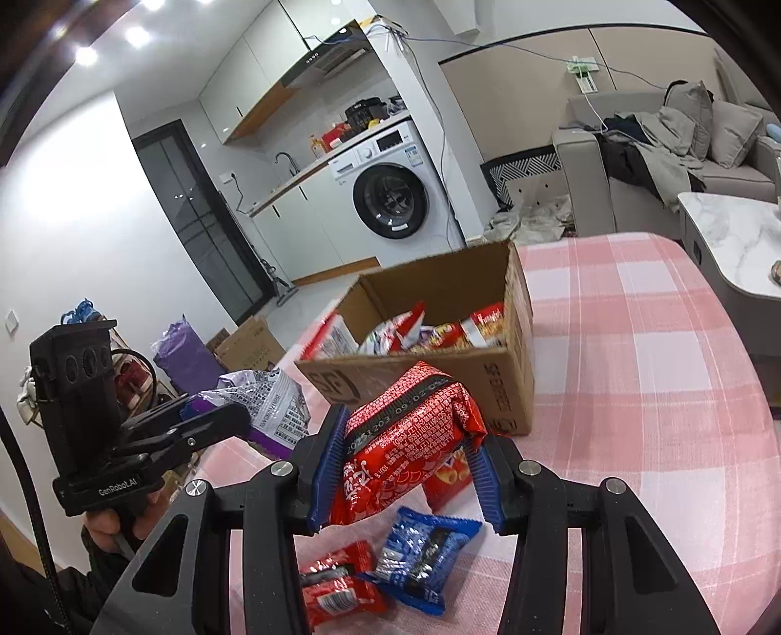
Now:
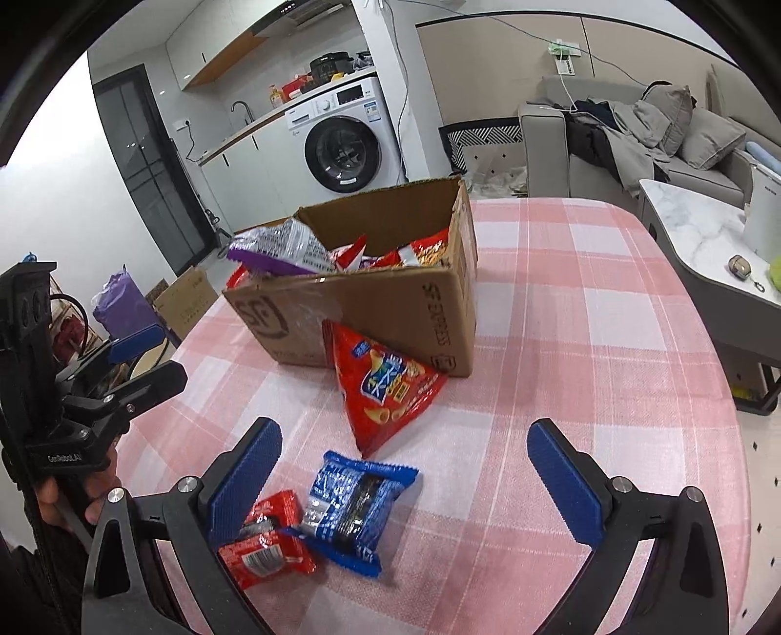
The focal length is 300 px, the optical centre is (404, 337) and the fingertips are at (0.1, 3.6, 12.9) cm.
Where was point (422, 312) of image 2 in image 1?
[484, 386]
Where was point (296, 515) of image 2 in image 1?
[370, 562]
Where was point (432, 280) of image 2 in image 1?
[492, 360]
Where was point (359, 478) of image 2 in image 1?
[429, 531]
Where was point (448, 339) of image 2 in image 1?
[508, 406]
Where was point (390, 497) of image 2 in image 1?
[456, 547]
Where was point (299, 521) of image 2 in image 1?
[373, 569]
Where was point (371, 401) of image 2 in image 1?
[441, 464]
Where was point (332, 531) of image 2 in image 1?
[403, 577]
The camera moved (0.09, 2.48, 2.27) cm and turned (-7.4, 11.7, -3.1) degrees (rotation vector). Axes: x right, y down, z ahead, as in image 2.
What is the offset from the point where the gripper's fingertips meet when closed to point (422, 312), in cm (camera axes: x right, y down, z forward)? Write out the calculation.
Same point in image 1: (484, 386)
Lens distortion: small
Without the rotation = (484, 386) rotated by (7.4, -11.7, 3.1) degrees = (419, 348)
Shift in y = 348 - 312 = 36 px
Pixels from centre = 348 - 337 = 11 px
Depth = (focal length * move down - pixels from centre * move ahead) / shift = (300 * 2.48 - 11 * 2.27) / 36 = (744 - 24.97) / 36 = 719.03 / 36 = 20.0 cm
Right of the camera = (x - centre x) * depth / focal length = (422 - 404) * 20.0 / 300 = 1.2 cm
Down from the camera = (y - centre y) * depth / focal length = (312 - 337) * 20.0 / 300 = -1.7 cm
Offset = (right, down, depth) - fingertips = (1.2, -1.7, 20.0) - (0.1, 3.6, 12.9) = (1.1, -5.3, 7.1) cm
Between the fingers? no
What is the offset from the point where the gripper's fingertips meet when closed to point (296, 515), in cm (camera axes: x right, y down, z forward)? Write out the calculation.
Same point in image 1: (370, 562)
Lens distortion: too large to triangulate
Depth: about 17.5 cm
Right of the camera: about -7.7 cm
Down from the camera: about 12.6 cm
Offset = (right, down, depth) - fingertips = (-7.7, 12.6, 17.5) - (0.1, 3.6, 12.9) = (-7.8, 9.0, 4.6) cm
Between the fingers? no
